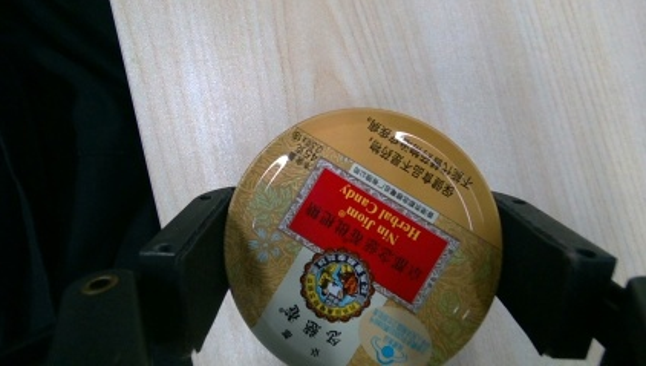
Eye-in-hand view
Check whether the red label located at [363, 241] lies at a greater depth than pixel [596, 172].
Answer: no
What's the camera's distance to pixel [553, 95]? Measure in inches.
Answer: 4.5
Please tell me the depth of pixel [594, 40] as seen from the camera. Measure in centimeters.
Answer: 11.4
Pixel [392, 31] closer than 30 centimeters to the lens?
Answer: yes
